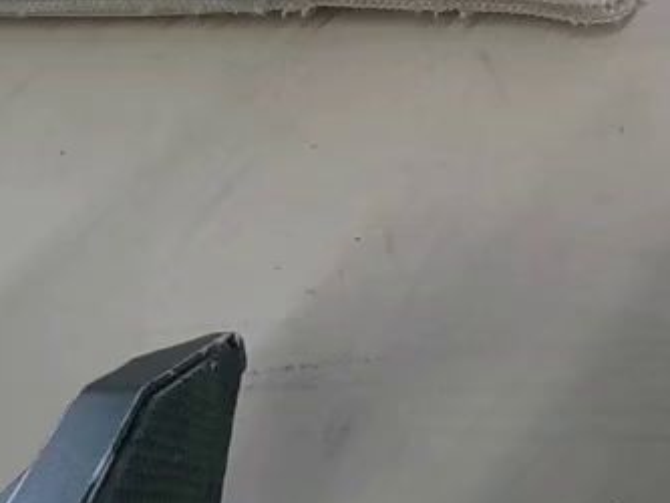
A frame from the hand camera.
How far is the spot at pixel (421, 351) away from the spot at pixel (471, 67) (cm)? No need to be exact. Return JSON.
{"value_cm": 6}
From the camera, how far is the spot at pixel (614, 137) (cm)? No need to be exact. Return JSON.
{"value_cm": 13}
Tell me the distance between the camera and the spot at pixel (421, 351). (Unit: cm) No need to be exact. Return JSON.
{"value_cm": 12}
Report the depth value at the spot at pixel (471, 67). (Unit: cm) No need to be exact. Return JSON.
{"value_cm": 14}
How far back from the spot at pixel (566, 407) is the spot at pixel (383, 218) along the optical axis (cm)? No need to be exact. Return JSON.
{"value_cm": 2}
From the camera, how far is the spot at pixel (155, 226) (cm)? No need to be exact. Return JSON.
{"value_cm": 14}
Report the depth value at the spot at pixel (457, 393). (Unit: cm) No need to be exact. Return JSON.
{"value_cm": 11}
What is the distance between the spot at pixel (457, 393) and the spot at pixel (383, 218), measured point to point (cm)? No need to be exact. Return JSON.
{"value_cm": 3}
